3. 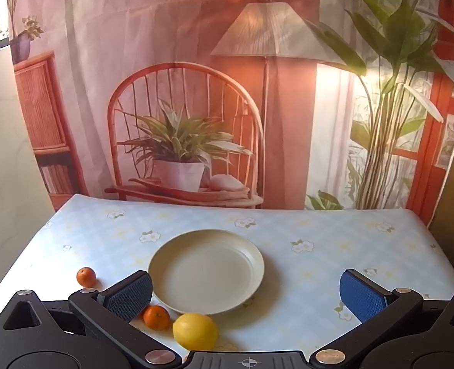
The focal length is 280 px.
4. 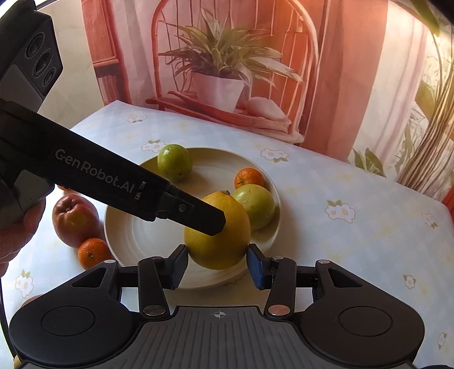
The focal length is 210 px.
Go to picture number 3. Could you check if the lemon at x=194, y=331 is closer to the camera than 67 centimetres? yep
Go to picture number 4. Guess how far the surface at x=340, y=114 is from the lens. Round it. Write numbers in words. thirty-five centimetres
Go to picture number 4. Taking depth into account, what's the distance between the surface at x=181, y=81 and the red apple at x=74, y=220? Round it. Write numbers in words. forty-four centimetres
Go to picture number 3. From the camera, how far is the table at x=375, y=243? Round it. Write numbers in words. fifty-two centimetres
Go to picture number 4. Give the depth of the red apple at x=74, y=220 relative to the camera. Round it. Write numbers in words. nineteen centimetres
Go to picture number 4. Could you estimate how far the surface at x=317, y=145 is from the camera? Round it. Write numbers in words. forty-three centimetres
